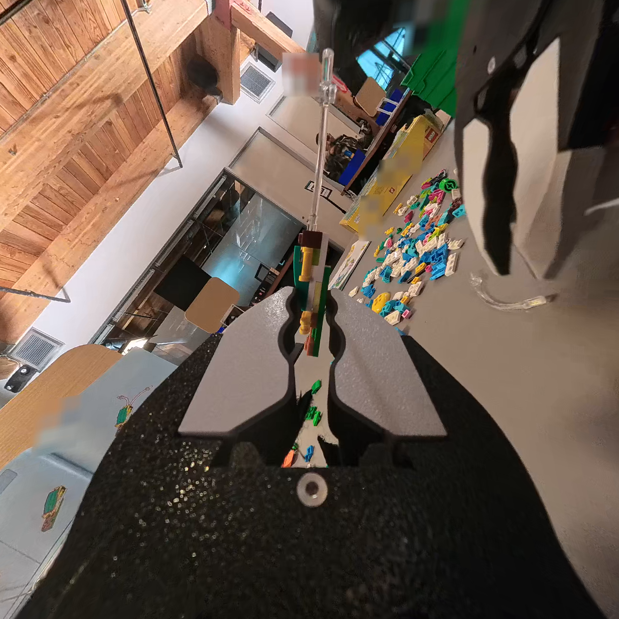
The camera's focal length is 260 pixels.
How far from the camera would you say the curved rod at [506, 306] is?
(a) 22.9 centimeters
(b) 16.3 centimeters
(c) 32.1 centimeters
b
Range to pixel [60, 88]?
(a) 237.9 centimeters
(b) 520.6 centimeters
a
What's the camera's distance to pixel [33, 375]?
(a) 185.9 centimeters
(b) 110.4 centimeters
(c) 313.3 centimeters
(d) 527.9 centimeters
c
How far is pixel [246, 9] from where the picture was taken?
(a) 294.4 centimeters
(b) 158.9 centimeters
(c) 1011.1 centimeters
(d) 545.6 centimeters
a
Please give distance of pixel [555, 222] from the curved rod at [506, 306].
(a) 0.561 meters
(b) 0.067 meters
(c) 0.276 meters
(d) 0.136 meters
b
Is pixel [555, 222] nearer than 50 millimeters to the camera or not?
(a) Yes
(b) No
b
